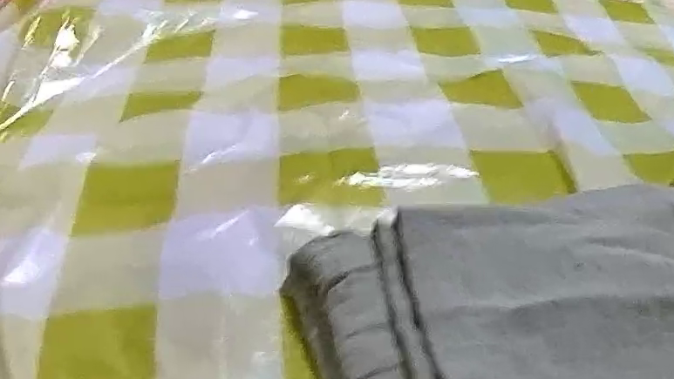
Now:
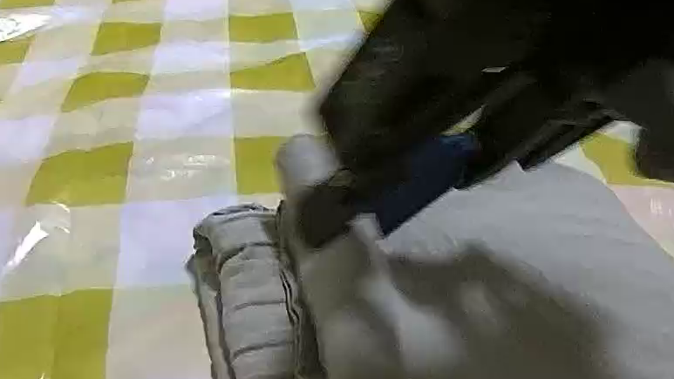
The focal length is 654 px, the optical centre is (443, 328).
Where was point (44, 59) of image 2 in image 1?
[231, 56]
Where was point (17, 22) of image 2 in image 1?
[191, 16]
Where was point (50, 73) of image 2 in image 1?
[244, 71]
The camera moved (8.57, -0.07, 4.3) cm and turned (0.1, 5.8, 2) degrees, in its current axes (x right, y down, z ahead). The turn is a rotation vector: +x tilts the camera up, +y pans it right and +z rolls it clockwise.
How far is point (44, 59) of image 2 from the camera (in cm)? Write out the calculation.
Match in image 1: (231, 56)
Lens distortion: too large to triangulate
Depth by eye ≈ 38.9 cm
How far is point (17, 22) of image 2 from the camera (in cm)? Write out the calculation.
Match in image 1: (191, 16)
Lens distortion: too large to triangulate
Depth by eye ≈ 41.8 cm
